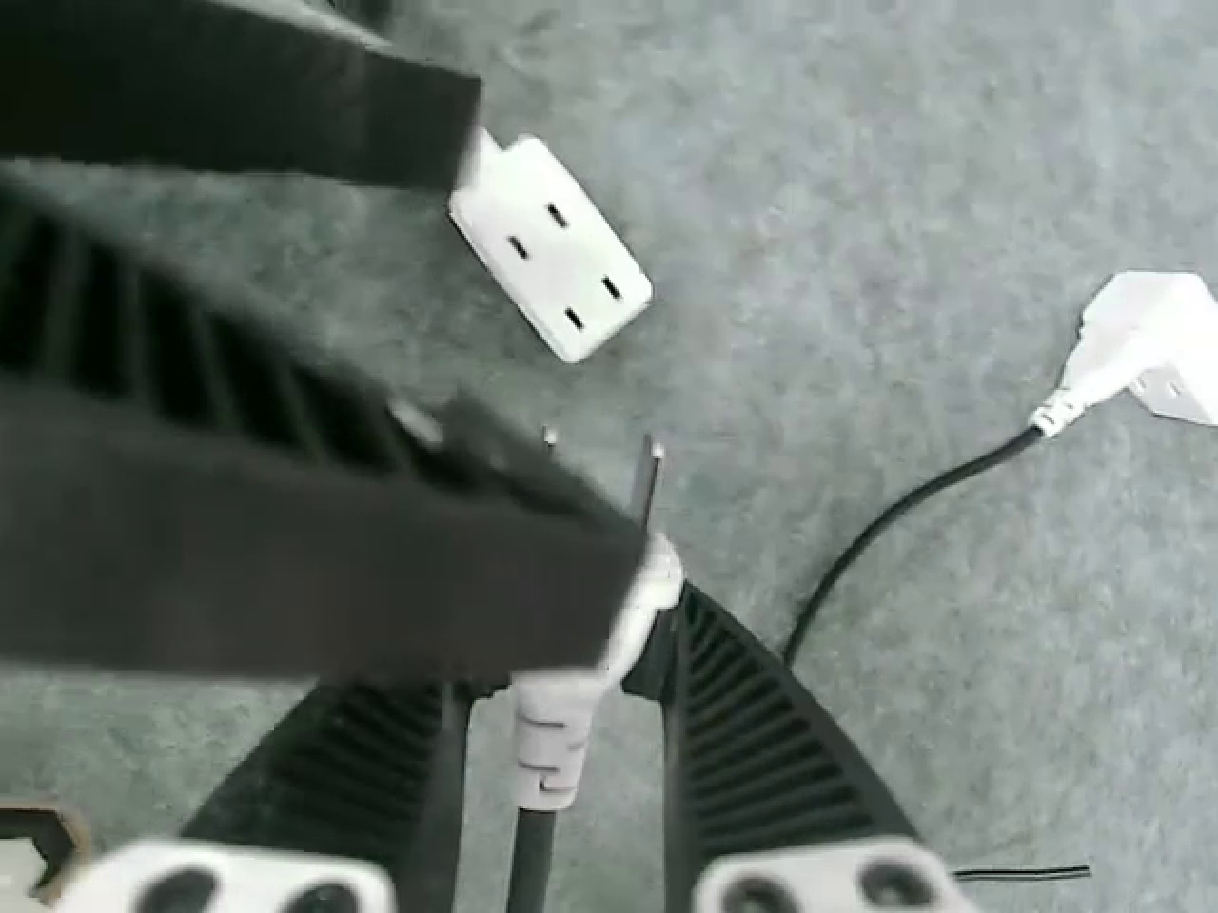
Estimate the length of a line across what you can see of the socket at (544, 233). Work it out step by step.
True span ≈ 3.0 cm
Endpoints: (491, 276), (588, 199)
Span in pixels = sqrt((588 - 491)^2 + (276 - 199)^2) = 124 px
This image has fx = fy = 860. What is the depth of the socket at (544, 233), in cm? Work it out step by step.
Depth = focal length * true span / span in pixels = 860 * 3.0 / 124 = 20.8 cm
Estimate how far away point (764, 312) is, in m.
0.246
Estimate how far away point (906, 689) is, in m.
0.290
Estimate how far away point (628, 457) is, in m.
0.247
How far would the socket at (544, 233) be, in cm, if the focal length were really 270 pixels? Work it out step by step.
Depth = focal length * true span / span in pixels = 270 * 3.0 / 124 = 6.5 cm
